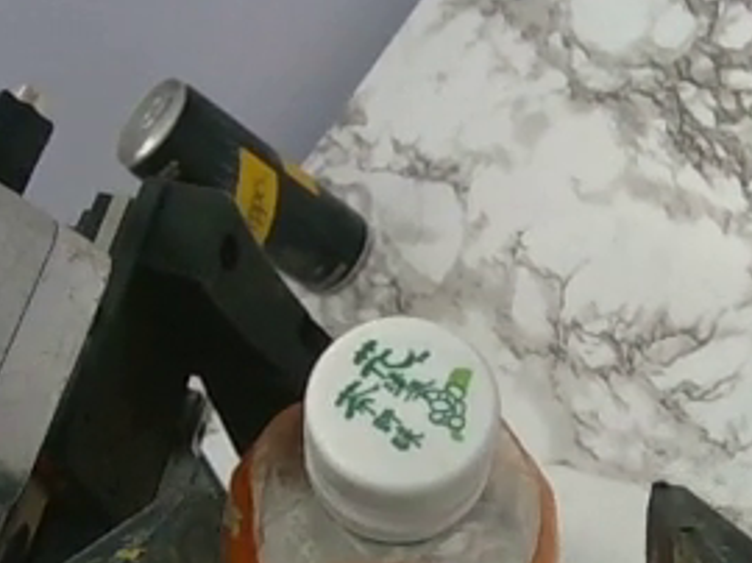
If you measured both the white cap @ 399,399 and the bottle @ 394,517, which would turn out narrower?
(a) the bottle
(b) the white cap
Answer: (b)
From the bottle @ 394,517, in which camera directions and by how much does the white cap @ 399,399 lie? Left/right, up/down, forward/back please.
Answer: right: 0.001 meters; up: 0.018 meters; back: 0.003 meters
